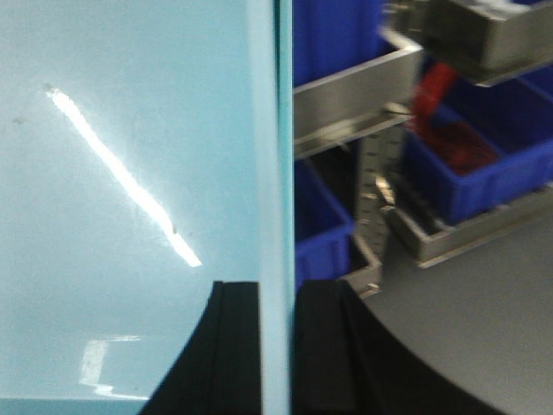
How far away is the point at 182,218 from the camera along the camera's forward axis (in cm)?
21.4

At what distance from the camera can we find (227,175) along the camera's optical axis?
0.217 m

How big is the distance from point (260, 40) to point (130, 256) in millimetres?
144

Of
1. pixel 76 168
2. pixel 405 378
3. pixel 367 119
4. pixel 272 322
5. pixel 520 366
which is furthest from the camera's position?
pixel 520 366

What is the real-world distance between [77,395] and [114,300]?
0.062 meters

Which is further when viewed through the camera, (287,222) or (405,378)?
(287,222)

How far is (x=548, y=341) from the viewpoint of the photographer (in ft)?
3.323

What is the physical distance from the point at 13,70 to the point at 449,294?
39.51 inches

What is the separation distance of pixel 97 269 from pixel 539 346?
3.551ft

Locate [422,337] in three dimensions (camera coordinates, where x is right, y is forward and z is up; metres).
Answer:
(0.330, 1.006, -0.294)

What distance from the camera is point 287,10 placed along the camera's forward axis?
0.121 metres

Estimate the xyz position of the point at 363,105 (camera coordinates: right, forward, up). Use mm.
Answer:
(122, 609, 143)

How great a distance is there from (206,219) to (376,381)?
0.153m

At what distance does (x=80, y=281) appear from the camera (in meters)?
0.222

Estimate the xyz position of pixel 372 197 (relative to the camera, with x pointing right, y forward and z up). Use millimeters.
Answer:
(213, 968, 22)

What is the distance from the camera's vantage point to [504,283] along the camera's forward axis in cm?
103.2

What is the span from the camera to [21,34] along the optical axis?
0.196 metres

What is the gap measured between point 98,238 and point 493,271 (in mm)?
1014

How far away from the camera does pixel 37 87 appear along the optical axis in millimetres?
200

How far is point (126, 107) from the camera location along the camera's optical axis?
0.204m

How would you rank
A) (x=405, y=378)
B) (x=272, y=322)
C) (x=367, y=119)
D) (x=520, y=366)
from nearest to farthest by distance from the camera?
(x=405, y=378)
(x=272, y=322)
(x=367, y=119)
(x=520, y=366)

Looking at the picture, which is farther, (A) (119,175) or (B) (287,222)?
(A) (119,175)

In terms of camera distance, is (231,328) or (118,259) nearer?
(231,328)
